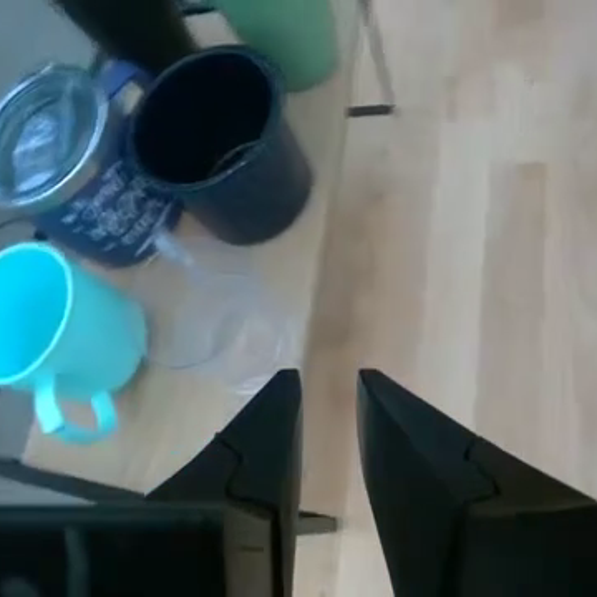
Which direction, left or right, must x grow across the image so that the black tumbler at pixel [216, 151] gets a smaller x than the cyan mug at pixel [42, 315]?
left
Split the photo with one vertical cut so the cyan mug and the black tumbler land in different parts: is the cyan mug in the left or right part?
left
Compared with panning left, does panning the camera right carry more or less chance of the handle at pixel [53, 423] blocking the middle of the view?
less
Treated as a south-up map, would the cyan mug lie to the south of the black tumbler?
no
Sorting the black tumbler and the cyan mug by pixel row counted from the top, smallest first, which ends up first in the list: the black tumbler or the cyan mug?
the black tumbler
